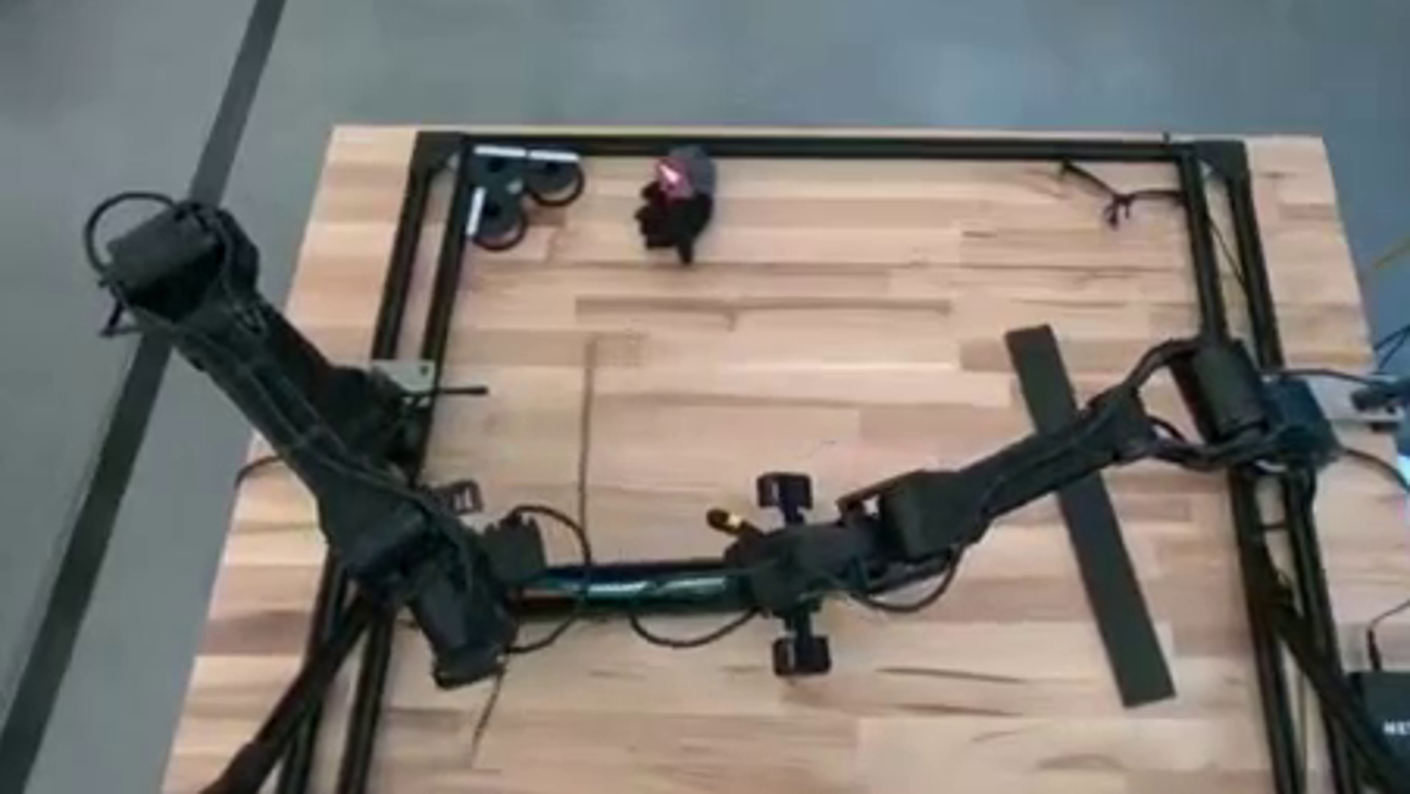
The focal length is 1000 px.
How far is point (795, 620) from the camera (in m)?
0.90
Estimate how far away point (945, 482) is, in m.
0.77
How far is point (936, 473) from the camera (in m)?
0.78
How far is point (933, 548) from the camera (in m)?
0.77
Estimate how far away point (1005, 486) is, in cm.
74.6
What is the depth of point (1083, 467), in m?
0.71
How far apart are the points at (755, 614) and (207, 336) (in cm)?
46.0
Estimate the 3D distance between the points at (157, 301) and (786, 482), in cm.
52.1
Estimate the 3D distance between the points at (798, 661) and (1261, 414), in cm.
43.5
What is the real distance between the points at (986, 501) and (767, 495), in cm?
24.3
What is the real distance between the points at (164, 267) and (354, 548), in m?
0.24
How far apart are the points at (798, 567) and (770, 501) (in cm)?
15.8
